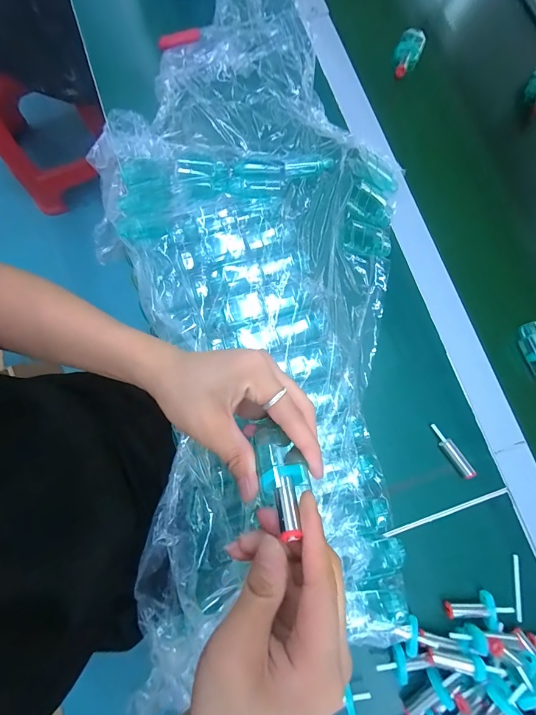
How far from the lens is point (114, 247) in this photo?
501 millimetres

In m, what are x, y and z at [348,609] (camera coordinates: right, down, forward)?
(0.073, 0.228, 0.309)

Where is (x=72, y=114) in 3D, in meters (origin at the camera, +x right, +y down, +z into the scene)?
(-0.707, -0.878, 1.235)

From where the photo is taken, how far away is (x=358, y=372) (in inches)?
14.83

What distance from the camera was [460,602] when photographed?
342 mm

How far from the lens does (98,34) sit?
2.229 feet

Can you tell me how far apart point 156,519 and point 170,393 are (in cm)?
15.7

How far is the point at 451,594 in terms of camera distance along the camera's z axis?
346mm

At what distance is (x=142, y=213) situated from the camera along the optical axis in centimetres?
39.2

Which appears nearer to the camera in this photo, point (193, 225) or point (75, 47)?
point (193, 225)

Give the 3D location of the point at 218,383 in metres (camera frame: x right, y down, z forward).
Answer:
(-0.033, 0.017, 0.230)

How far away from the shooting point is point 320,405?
1.152ft

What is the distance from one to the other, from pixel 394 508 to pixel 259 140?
0.46 m

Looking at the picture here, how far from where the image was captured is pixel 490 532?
1.178 ft

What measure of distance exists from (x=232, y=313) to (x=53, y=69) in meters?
0.78

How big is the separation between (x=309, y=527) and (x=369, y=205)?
0.36 meters

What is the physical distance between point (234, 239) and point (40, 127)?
1401mm

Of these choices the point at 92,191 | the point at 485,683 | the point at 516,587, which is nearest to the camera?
the point at 485,683

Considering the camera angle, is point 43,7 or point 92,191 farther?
point 92,191

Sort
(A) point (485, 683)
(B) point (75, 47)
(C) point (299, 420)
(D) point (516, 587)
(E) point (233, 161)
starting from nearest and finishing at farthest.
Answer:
(C) point (299, 420) → (A) point (485, 683) → (D) point (516, 587) → (E) point (233, 161) → (B) point (75, 47)

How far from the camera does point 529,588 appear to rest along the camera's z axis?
0.35 metres

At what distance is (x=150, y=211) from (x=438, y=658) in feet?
1.76
